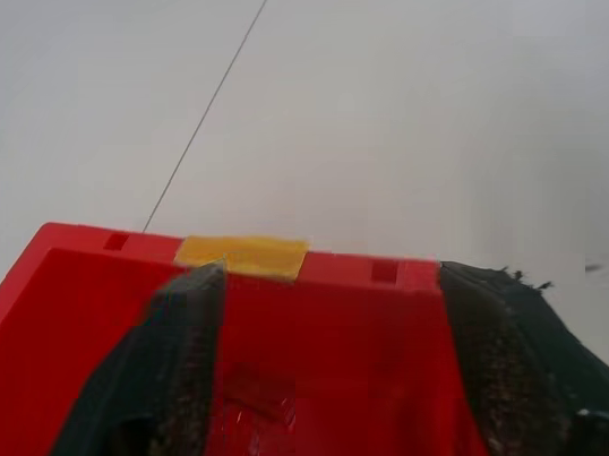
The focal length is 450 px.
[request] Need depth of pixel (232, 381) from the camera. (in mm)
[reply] I'd say 191 mm.
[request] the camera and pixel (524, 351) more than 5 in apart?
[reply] No
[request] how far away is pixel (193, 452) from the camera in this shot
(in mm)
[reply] The camera is 69 mm from pixel (193, 452).
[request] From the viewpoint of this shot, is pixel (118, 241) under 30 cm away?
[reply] Yes
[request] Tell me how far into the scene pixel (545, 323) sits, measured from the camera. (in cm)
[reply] 6.8 cm from the camera.
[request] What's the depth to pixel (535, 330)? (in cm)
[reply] I'd say 6.6 cm.
